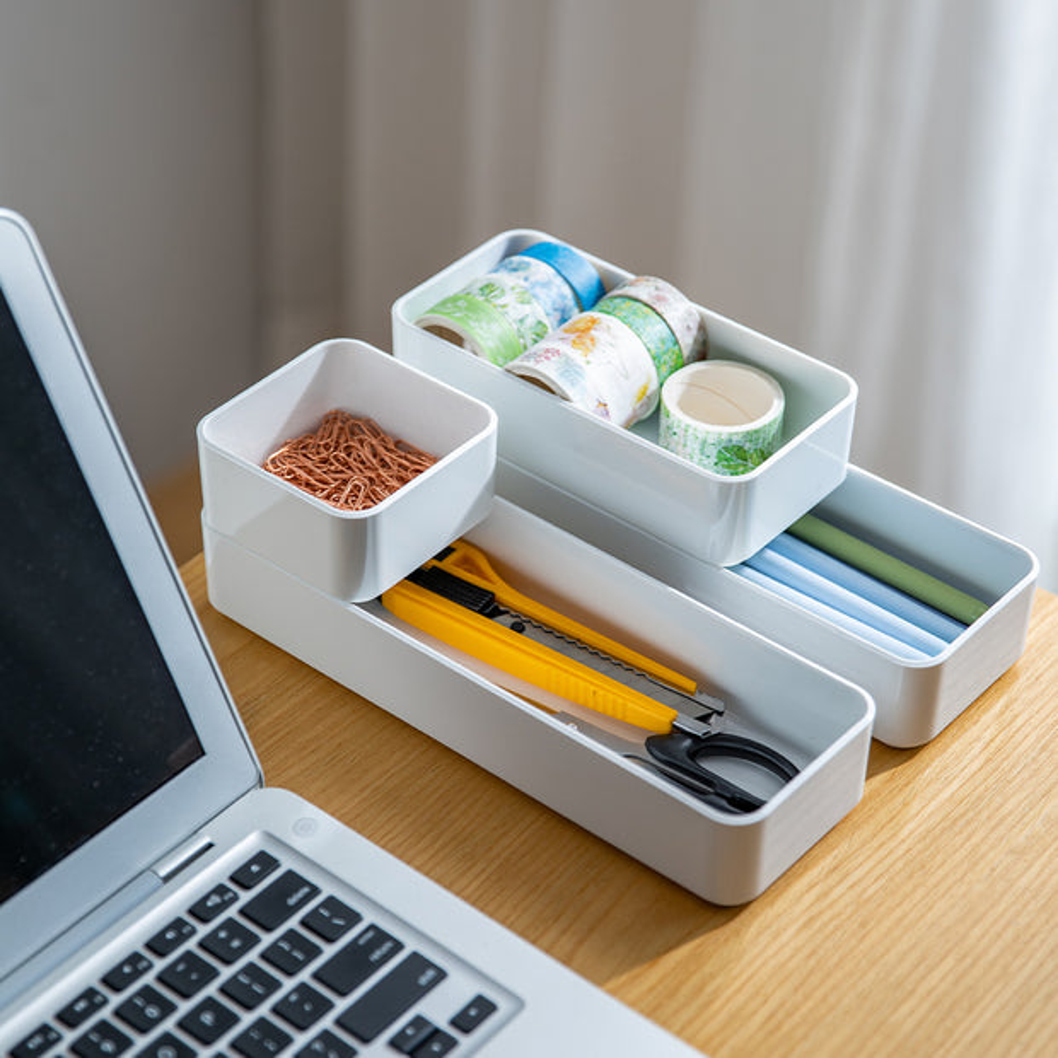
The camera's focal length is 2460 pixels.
**Question:** At what distance from the camera does the washi tape roll located at (599, 366) appear?
**Answer:** roughly 859 mm

